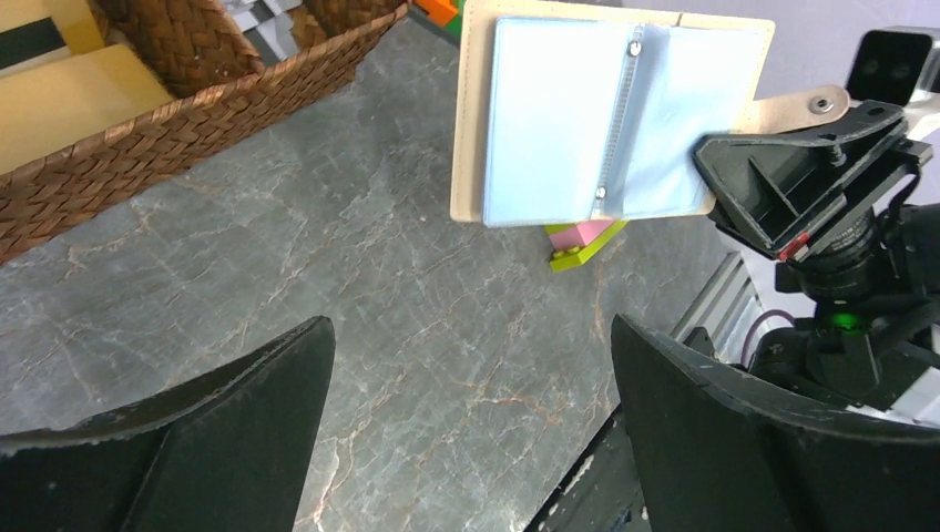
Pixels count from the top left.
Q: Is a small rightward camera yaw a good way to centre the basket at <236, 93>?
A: no
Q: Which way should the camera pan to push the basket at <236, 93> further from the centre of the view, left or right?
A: right
